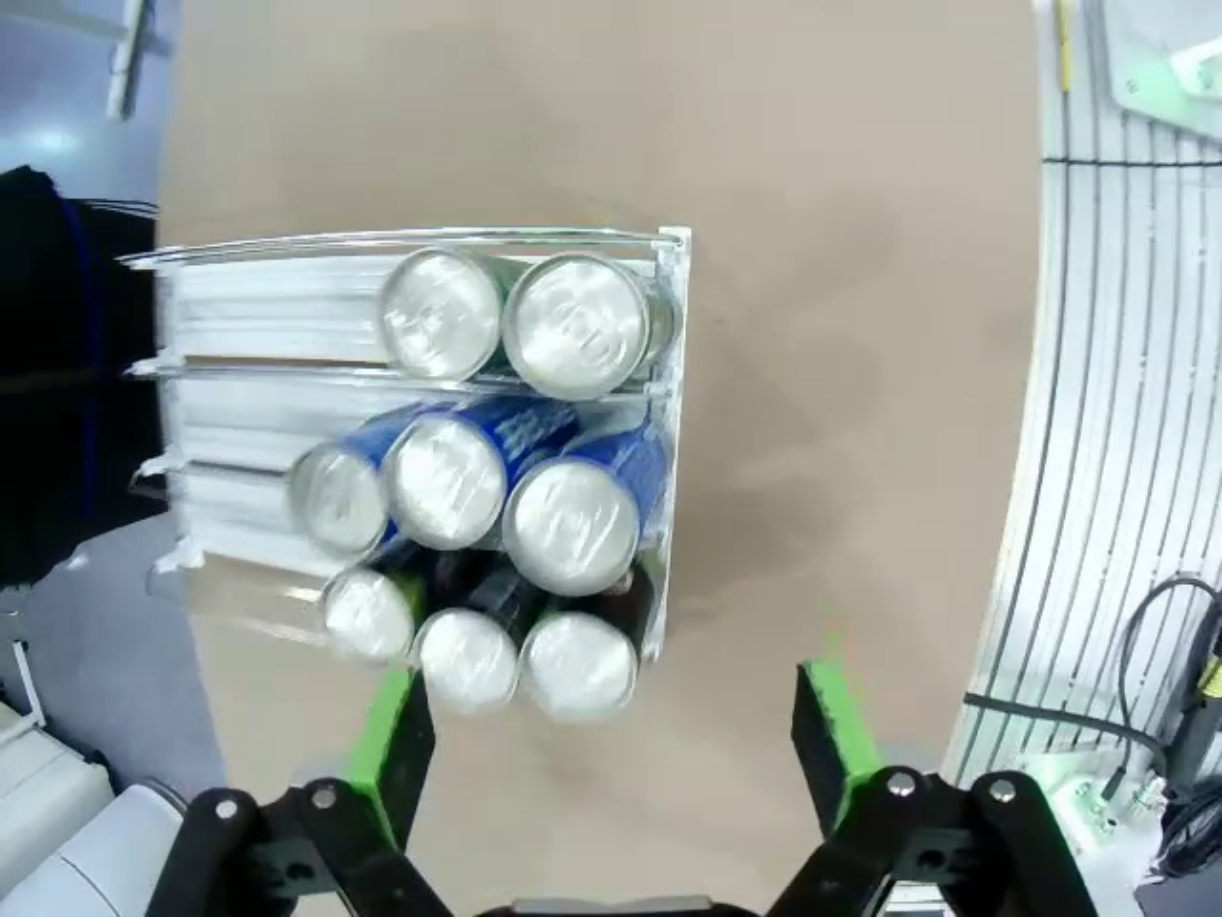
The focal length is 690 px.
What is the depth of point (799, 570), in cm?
39.4
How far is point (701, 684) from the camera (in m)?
0.422
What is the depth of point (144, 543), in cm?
160.1
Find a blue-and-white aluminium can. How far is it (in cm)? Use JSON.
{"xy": [579, 511], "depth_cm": 25.5}
